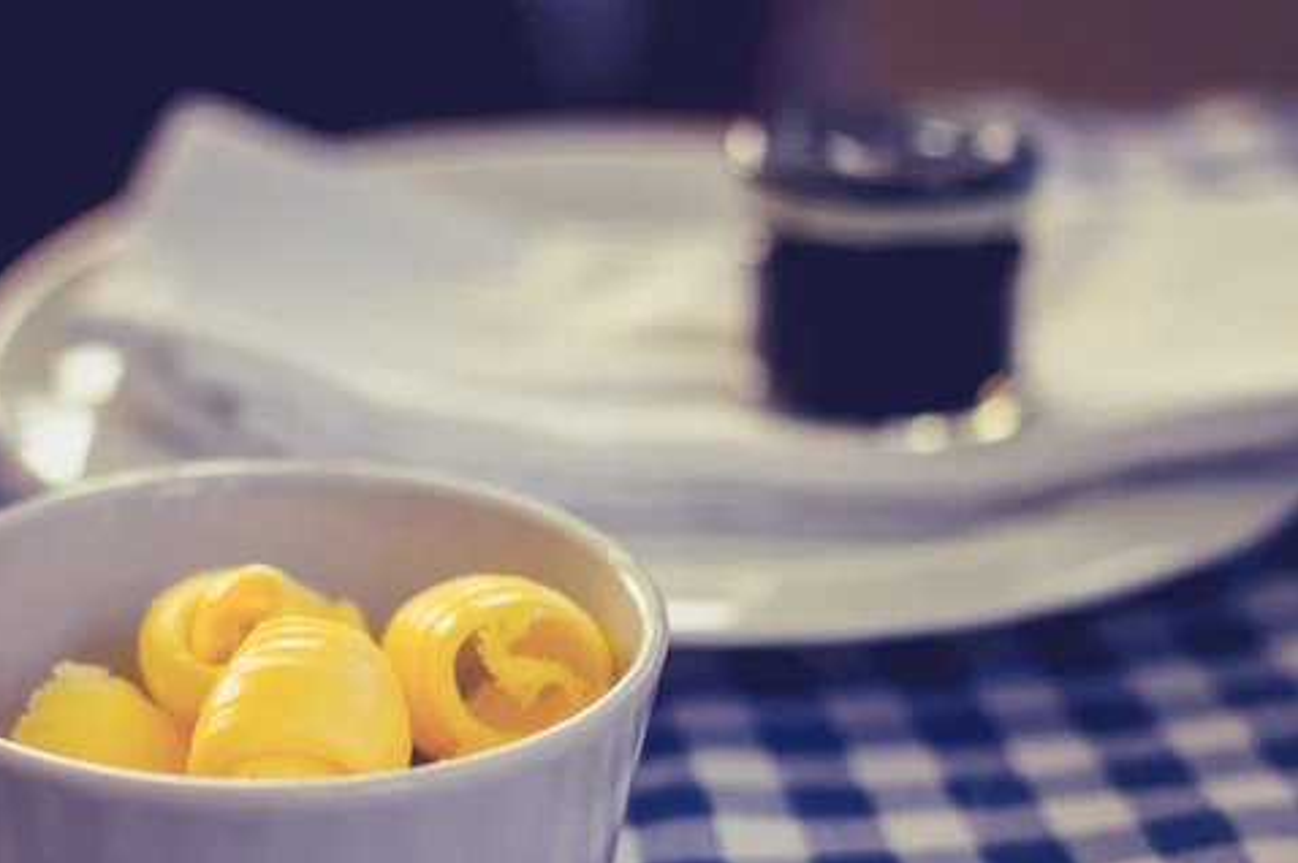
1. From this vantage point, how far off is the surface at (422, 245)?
Looks like 44.3cm.
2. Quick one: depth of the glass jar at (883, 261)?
Looks like 39.2cm.
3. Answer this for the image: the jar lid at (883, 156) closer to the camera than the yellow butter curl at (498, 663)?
no
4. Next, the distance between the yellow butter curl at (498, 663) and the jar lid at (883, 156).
~14.1cm
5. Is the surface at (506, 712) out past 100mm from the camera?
yes
